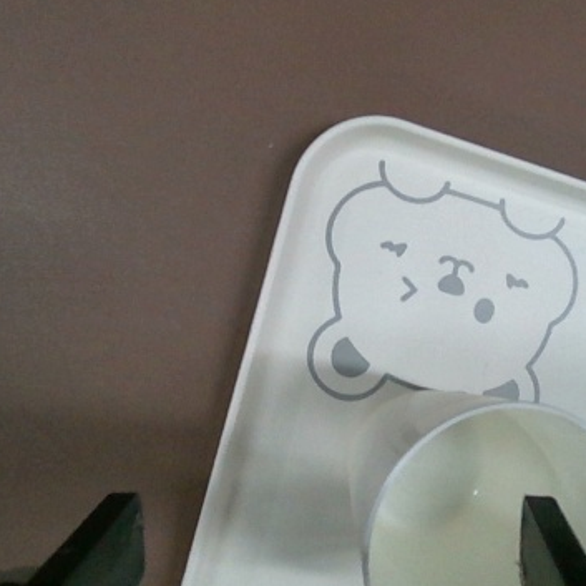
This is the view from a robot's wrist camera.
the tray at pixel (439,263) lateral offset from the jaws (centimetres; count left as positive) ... -3.6
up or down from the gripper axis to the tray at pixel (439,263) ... up
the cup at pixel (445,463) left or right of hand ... right
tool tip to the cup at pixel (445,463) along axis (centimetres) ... 8.0
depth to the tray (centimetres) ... 24.8
